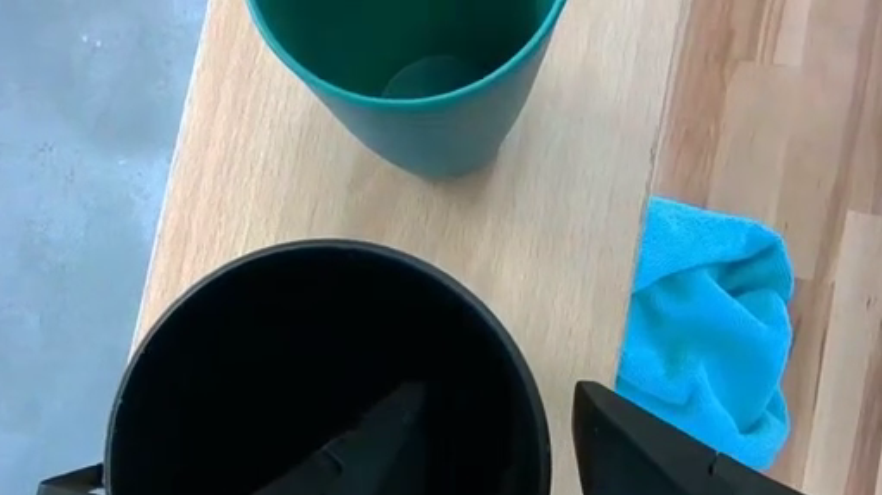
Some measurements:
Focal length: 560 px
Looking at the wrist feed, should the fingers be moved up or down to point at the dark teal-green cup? up
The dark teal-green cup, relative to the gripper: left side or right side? left
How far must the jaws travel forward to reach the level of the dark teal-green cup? 154 mm
